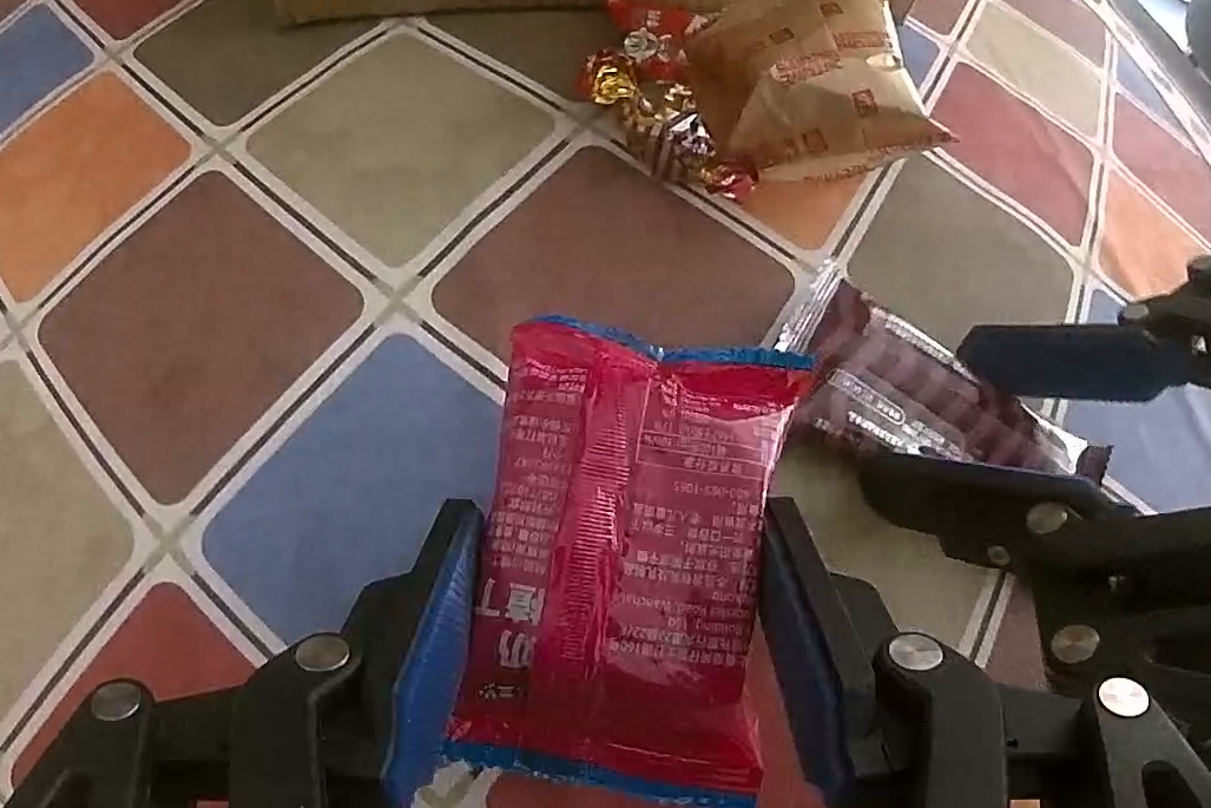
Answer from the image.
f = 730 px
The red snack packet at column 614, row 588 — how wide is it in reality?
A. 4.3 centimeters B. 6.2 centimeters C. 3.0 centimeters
A

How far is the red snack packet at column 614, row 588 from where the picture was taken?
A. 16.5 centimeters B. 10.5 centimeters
B

